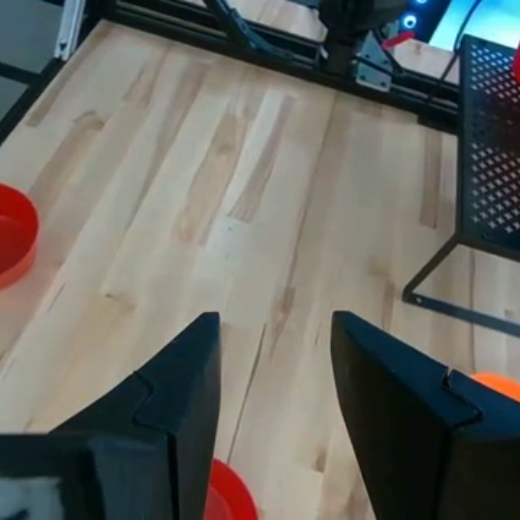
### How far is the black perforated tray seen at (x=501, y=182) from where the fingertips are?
Around 43.2 centimetres

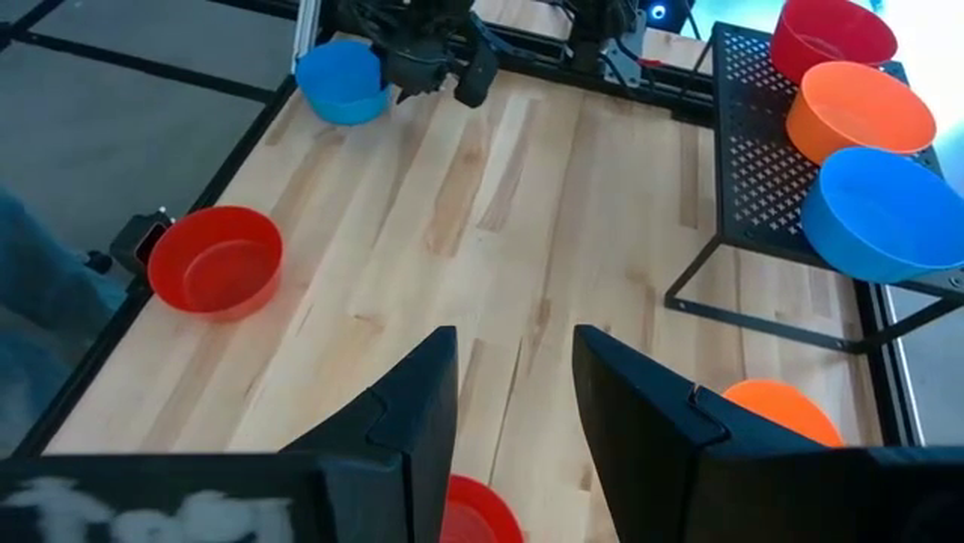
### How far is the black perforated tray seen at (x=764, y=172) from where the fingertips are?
Around 43.8 centimetres

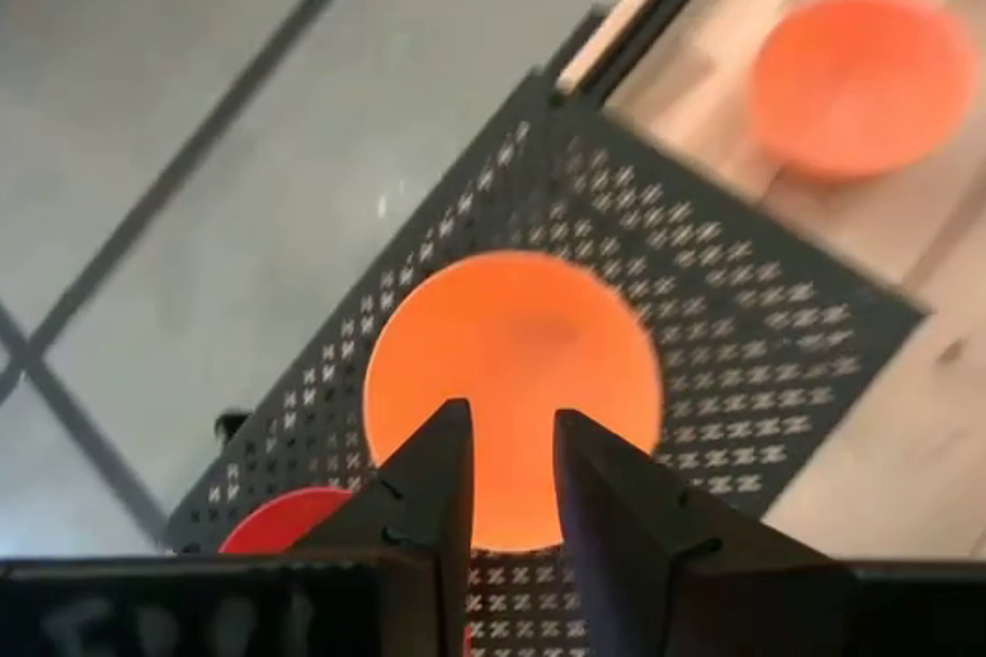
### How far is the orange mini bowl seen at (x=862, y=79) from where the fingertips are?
Around 42.8 centimetres

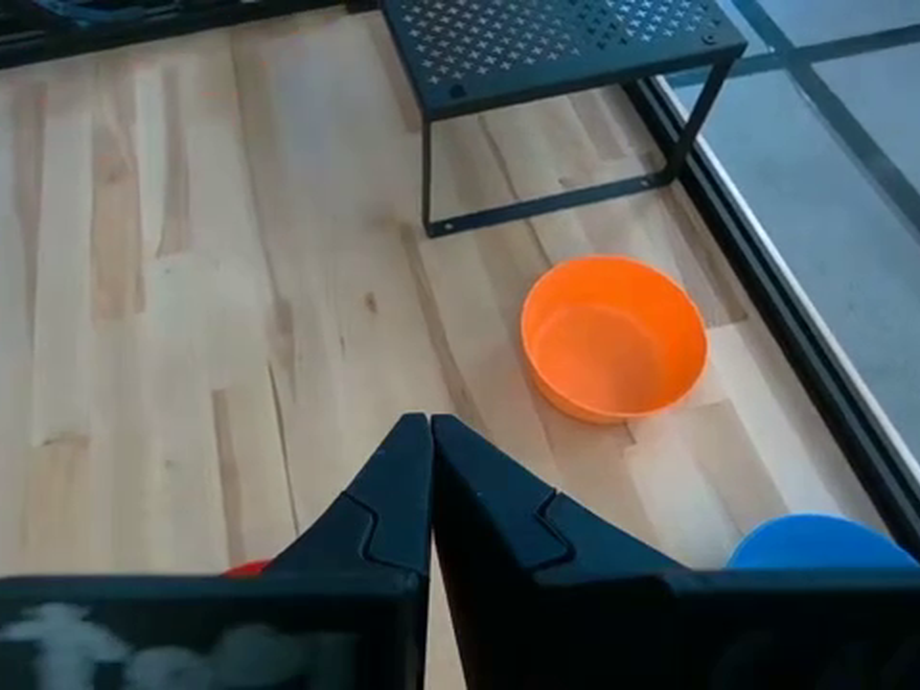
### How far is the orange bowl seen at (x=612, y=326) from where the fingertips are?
Around 38.0 centimetres

